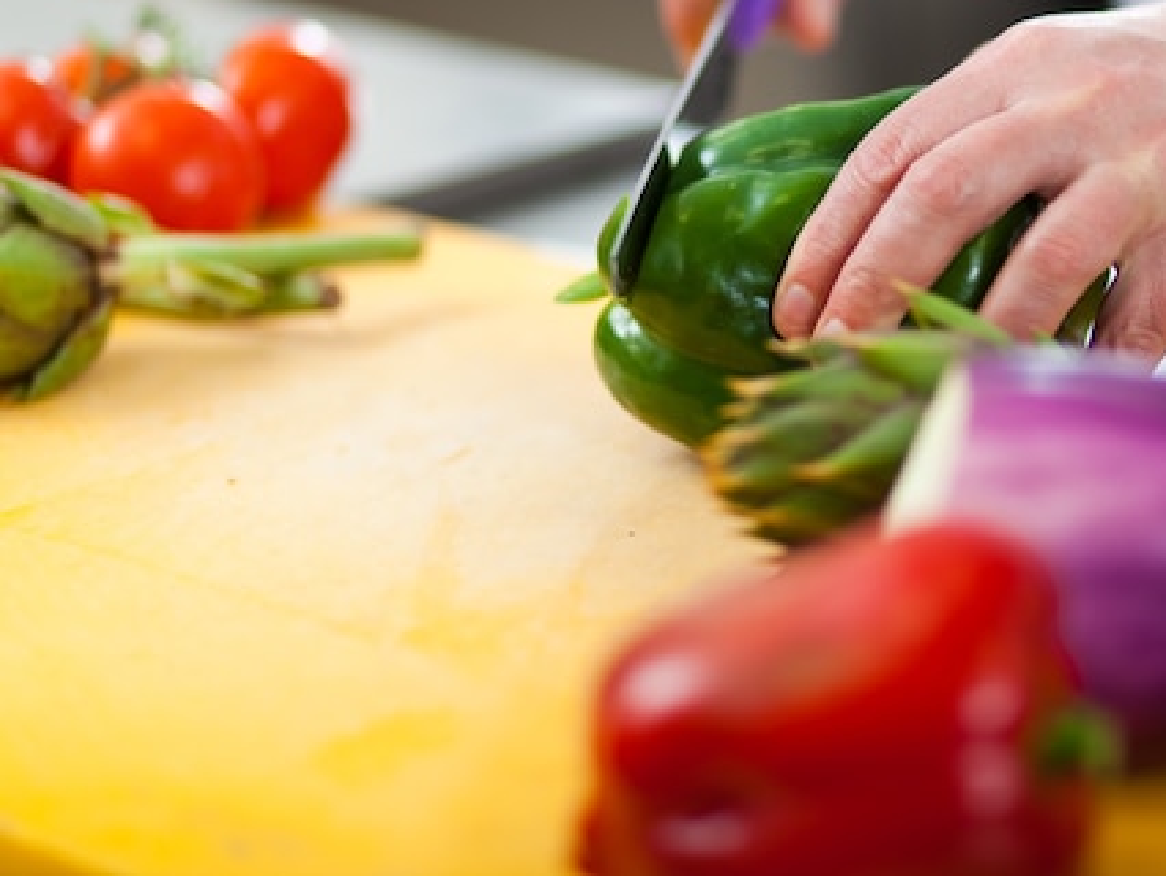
Operator: camera-to-green bell pepper at pixel x=743, y=258 minus camera-to-artichoke at pixel x=879, y=401?
Robot: approx. 12.2 cm
Operator: farther from camera: the cherry tomato at pixel x=173, y=154 than the purple eggplant? (yes/no)
Robot: yes
Operator: Find the depth of the surface at x=666, y=433.
Robot: approx. 94.9 cm
Operator: Give me the range from the camera to the surface at x=305, y=630.
Robot: approx. 84.9 cm
Operator: Report the depth value at the surface at x=214, y=390.
Robot: approx. 103.1 cm
Operator: Measure how far the cherry tomato at pixel x=173, y=154 and the purple eggplant at pixel x=1161, y=535 are from each other.
Robot: approx. 53.8 cm
Operator: I'd like the distance from the camera to the surface at x=543, y=680.
Robot: approx. 82.1 cm
